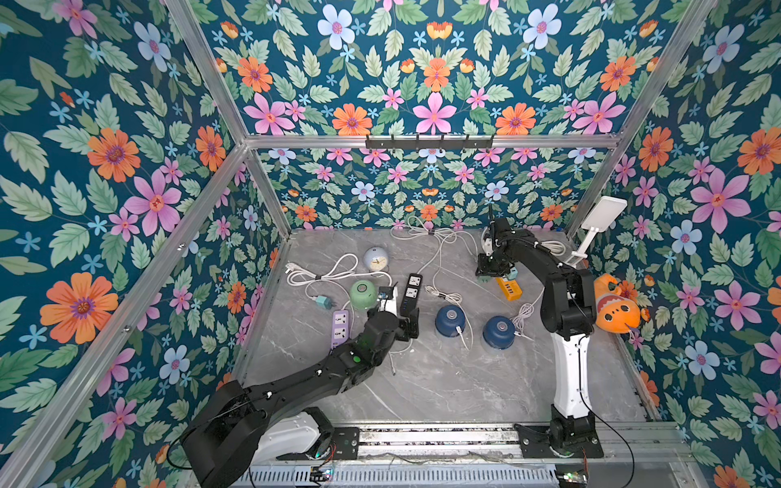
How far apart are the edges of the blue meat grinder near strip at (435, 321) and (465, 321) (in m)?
0.087
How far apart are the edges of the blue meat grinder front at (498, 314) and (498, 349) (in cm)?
9.5
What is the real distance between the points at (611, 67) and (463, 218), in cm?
64.1
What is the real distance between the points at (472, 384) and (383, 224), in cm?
70.5
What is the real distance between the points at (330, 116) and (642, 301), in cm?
109.6
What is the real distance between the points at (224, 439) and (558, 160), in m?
1.139
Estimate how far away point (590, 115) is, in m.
0.900
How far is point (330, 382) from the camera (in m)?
0.543
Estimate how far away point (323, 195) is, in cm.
112.7
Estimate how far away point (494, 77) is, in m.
0.814
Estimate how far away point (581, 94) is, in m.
0.855
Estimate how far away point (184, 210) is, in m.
0.736
